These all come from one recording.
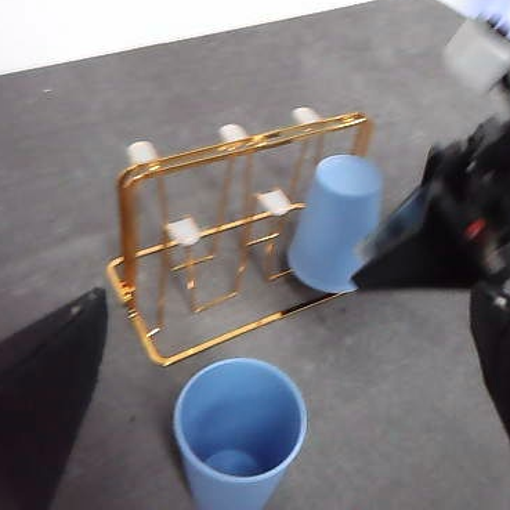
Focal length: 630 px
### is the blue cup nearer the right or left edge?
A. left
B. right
B

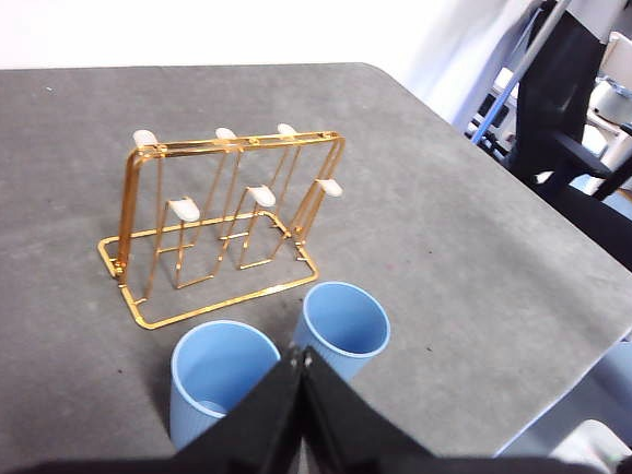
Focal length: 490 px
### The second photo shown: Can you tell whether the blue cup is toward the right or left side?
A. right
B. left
B

